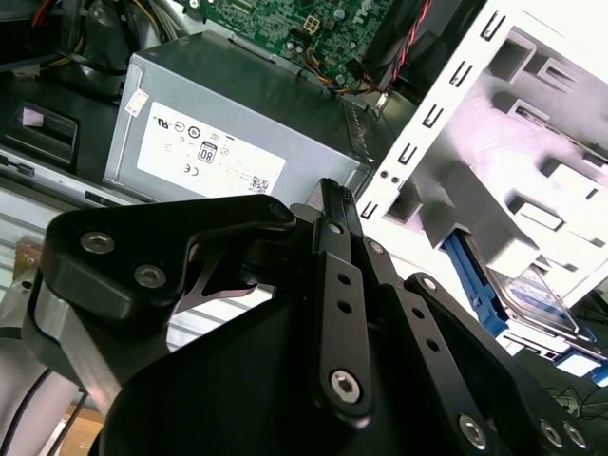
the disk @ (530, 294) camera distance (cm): 32
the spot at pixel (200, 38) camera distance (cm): 28
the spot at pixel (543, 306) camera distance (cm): 31
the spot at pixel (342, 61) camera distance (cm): 31
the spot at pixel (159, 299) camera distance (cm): 7
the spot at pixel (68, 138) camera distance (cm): 21
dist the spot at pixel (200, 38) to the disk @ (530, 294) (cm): 34
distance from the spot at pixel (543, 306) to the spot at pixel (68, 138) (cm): 37
